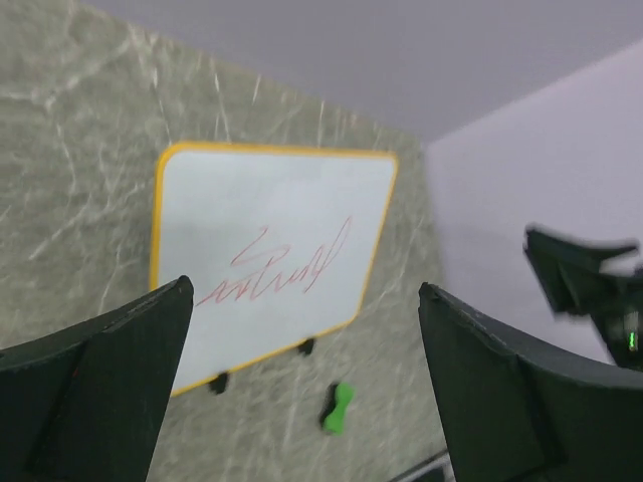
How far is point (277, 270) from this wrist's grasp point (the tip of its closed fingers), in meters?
0.328

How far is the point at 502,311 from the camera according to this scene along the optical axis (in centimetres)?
87.3

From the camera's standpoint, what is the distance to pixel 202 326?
42.4 centimetres

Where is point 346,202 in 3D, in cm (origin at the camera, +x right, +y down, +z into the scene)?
(3.4, -5.4, 51.5)

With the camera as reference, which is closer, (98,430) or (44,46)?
(98,430)

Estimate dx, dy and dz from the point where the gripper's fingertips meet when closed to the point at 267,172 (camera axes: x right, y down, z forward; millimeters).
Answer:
(-48, -91, 255)

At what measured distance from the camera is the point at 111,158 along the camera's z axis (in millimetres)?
478

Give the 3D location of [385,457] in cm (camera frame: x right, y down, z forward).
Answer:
(11.1, 36.3, 66.2)

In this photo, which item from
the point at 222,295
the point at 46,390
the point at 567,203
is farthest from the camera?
the point at 567,203

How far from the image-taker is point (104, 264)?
1.458 feet

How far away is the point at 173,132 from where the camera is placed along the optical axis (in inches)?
21.42

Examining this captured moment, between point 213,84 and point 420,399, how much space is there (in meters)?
0.676

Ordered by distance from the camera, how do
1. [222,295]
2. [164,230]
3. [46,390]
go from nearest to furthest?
[46,390], [164,230], [222,295]

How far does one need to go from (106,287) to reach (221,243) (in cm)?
15.4

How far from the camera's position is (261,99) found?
2.207ft

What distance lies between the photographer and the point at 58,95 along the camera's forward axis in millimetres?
455

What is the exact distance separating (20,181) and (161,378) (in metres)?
0.407

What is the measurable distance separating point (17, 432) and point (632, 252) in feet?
1.859

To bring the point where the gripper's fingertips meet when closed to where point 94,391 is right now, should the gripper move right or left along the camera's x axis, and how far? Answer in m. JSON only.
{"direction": "left", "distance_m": 0.043}

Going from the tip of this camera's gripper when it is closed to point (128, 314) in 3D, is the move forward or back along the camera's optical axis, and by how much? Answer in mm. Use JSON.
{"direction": "back", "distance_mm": 46}

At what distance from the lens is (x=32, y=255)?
40.0 centimetres

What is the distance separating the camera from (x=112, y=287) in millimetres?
443

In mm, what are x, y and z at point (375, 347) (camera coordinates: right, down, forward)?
(100, 189, 711)

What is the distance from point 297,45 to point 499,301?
676 mm

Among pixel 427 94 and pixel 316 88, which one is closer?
pixel 316 88

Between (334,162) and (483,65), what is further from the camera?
(483,65)

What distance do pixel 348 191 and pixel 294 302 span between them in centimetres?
16.2
